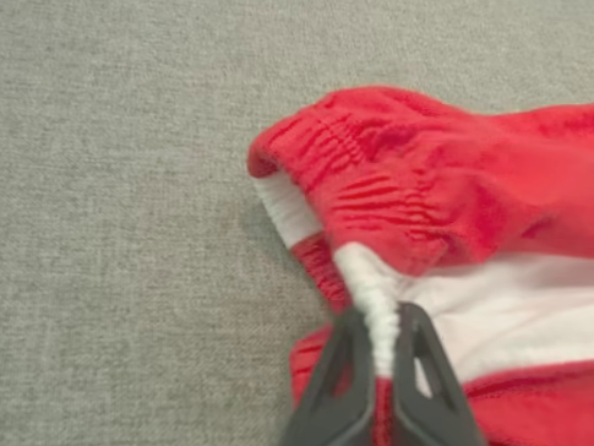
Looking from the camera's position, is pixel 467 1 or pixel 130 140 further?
pixel 467 1

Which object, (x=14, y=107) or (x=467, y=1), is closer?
(x=14, y=107)

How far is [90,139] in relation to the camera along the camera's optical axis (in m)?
0.17

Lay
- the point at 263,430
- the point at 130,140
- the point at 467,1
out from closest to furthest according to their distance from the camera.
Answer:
the point at 263,430 < the point at 130,140 < the point at 467,1

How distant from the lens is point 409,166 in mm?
143

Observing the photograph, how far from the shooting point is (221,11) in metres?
0.23

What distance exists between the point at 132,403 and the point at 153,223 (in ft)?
0.16

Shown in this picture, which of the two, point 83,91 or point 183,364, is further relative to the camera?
point 83,91

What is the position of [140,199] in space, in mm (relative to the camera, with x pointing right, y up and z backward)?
(-38, 6, -158)

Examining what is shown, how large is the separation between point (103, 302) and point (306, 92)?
0.10 meters

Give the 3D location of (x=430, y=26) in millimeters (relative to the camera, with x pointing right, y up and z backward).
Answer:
(56, 80, -253)

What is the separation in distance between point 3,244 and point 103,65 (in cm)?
7.4

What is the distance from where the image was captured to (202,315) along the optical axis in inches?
5.40

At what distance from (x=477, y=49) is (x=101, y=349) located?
0.618ft

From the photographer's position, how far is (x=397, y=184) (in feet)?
0.45

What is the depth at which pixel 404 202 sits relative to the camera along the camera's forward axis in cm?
13.6

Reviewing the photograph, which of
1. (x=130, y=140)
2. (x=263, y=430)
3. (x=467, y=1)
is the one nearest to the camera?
(x=263, y=430)

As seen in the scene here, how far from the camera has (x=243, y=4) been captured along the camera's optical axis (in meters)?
0.24

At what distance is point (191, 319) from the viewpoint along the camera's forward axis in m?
0.14

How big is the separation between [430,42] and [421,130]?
0.11 metres

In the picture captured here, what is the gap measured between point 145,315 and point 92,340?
0.01 m

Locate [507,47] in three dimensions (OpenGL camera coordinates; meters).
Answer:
(0.088, 0.073, -0.251)

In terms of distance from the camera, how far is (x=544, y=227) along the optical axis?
13.8cm
